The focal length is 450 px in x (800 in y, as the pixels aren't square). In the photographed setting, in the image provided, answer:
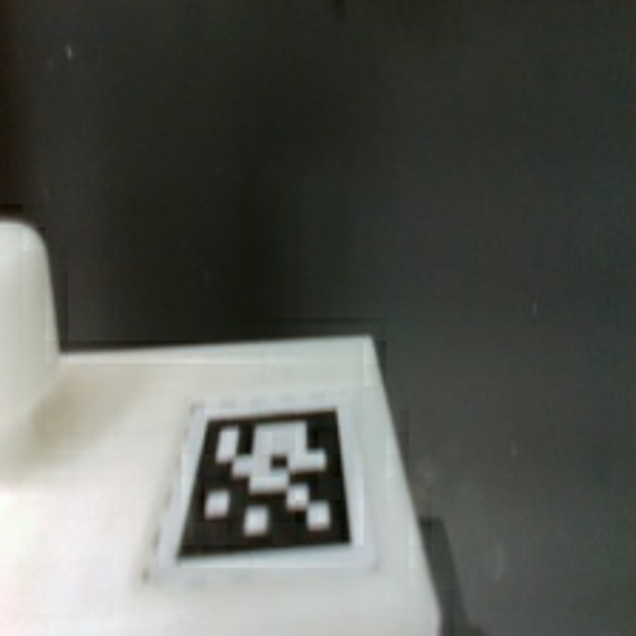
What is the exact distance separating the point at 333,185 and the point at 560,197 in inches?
2.73

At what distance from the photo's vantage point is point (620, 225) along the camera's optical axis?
0.458 feet

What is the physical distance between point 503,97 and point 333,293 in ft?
0.195

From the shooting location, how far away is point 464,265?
0.139 metres

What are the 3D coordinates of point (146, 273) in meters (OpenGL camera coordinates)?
(-0.053, 0.007, -0.135)

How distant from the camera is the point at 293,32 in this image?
0.126 m

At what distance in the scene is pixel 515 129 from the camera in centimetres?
13.3

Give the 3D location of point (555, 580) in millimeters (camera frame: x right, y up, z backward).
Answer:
(83, -54, -160)

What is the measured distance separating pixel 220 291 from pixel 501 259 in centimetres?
8.7

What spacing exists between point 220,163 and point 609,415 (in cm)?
13.4

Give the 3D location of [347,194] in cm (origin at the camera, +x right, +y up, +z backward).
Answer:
(0.8, 2.0, -13.4)

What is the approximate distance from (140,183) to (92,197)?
0.014 meters

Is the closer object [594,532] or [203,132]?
[203,132]

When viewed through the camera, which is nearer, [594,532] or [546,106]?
[546,106]

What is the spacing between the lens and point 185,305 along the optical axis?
13.7 centimetres

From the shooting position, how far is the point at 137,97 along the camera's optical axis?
4.99 inches

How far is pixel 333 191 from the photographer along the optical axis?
13.4cm

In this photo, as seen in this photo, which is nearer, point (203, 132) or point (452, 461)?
point (203, 132)

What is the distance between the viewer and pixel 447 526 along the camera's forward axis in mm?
154

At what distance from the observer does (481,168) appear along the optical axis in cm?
13.5

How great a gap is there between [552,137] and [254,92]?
0.088 m
